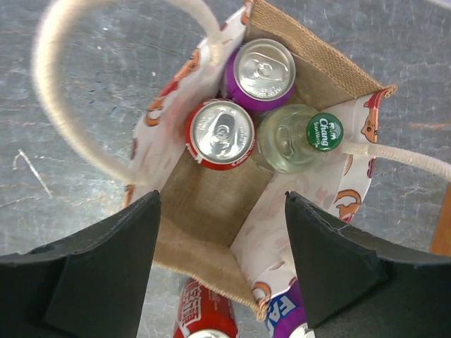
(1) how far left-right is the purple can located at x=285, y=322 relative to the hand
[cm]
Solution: Best guess: 5.8 cm right.
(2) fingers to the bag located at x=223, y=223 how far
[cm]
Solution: Estimated at 20.5 cm.
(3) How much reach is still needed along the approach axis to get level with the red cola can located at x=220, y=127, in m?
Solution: The red cola can located at x=220, y=127: 0.095 m.
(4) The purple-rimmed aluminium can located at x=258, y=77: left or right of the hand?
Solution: Should be right.
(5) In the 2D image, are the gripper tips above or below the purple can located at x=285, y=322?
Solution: The gripper tips appear above the purple can located at x=285, y=322 in the 2D image.
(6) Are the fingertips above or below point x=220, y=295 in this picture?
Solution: The fingertips appear above point x=220, y=295 in the picture.
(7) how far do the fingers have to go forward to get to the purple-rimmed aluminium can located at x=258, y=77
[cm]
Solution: 13.1 cm.
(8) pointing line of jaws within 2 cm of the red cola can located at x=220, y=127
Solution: No
